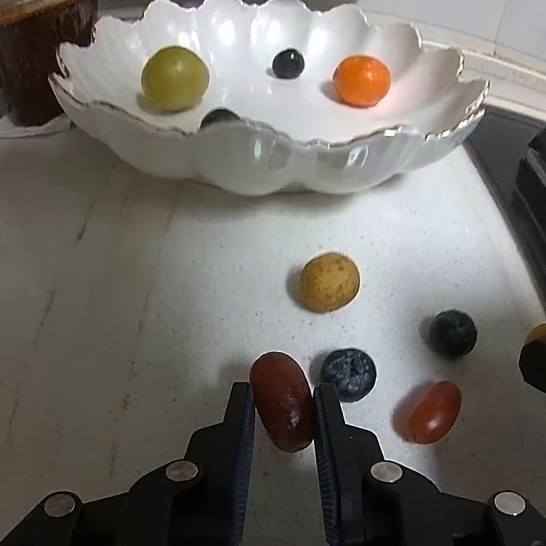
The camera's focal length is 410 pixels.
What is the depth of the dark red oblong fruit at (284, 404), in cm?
12.9
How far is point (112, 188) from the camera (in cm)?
22.5
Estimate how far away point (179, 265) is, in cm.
19.1
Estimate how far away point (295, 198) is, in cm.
22.8
